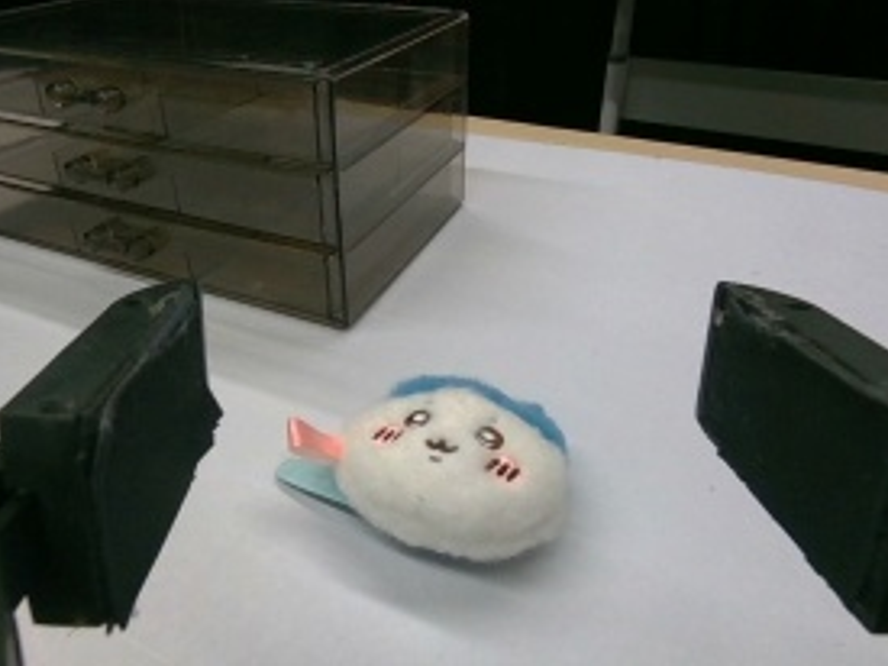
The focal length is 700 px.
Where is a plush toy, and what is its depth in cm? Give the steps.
Position in the image: (444, 463)
Opposite edges: (291, 425), (567, 494)
Apparent size = √((567 − 291)² + (494 − 425)²) = 284 px
Real size ≈ 7.7 cm
Depth = focal length × real size / apparent size = 700 × 7.7 / 284 = 19.0 cm
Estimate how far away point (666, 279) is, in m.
0.313
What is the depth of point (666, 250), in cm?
33.6
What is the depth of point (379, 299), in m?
0.307
